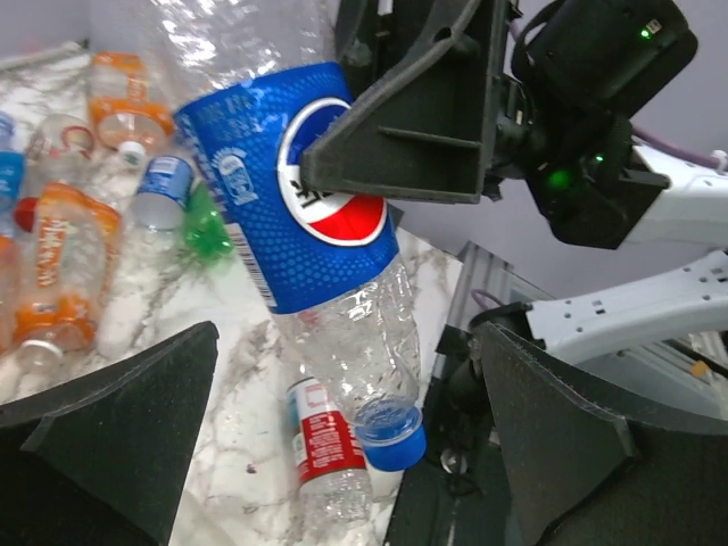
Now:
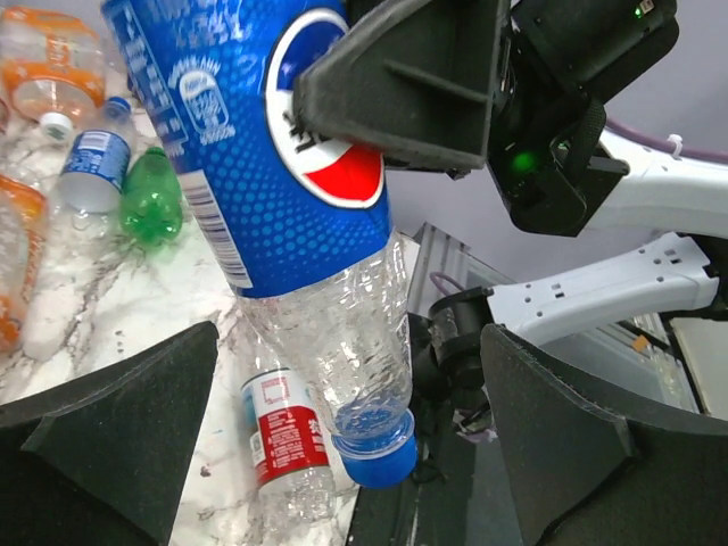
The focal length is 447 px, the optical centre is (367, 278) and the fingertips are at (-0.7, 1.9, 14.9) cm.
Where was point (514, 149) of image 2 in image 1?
[548, 168]
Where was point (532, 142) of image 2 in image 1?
[562, 161]
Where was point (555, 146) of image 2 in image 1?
[586, 162]
